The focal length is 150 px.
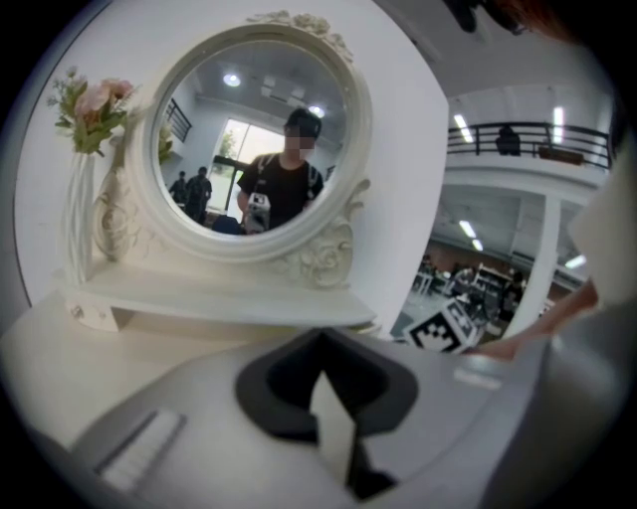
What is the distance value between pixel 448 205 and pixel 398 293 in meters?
3.728

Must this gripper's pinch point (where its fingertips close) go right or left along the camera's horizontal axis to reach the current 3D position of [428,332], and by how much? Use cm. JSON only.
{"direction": "right", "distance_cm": 13.4}

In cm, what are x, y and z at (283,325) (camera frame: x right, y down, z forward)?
(-6.7, 13.3, 26.0)

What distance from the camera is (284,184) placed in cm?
31.8

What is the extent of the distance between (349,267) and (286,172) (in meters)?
0.298

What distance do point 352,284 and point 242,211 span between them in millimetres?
403

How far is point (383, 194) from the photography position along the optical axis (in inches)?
17.62

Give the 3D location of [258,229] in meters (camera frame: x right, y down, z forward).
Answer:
(-0.133, -0.056, 0.312)

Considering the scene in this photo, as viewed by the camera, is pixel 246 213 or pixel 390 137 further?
pixel 390 137

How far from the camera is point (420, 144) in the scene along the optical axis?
0.459 m

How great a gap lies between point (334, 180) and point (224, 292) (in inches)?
13.67

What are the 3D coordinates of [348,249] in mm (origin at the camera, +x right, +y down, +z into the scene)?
(80, -15, 399)

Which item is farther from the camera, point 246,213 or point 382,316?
point 382,316

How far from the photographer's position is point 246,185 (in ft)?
0.959

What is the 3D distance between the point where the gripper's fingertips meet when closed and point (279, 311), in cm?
20.3

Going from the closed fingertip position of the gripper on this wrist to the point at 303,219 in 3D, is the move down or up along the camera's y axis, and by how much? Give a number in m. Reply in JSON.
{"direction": "up", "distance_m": 0.131}

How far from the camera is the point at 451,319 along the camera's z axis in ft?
0.471

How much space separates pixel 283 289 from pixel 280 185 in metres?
0.247

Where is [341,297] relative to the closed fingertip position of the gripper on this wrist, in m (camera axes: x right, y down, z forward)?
(0.055, 0.067, 0.297)

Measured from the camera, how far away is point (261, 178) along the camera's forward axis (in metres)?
0.300

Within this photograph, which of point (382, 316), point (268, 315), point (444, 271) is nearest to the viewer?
point (268, 315)

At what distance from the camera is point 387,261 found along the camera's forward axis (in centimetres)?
54.9

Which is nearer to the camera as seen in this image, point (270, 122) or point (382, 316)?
point (270, 122)

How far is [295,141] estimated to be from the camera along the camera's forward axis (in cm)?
29.6

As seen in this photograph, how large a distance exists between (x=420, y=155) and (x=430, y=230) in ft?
1.161

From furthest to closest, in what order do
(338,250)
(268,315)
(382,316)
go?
(382,316) → (338,250) → (268,315)

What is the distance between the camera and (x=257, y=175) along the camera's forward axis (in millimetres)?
295
